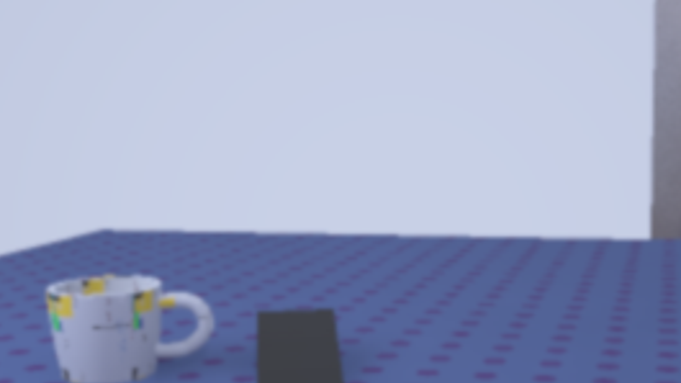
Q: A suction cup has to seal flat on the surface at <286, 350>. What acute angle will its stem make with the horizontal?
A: Approximately 74 deg
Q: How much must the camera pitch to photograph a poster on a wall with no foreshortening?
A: Approximately 5 deg
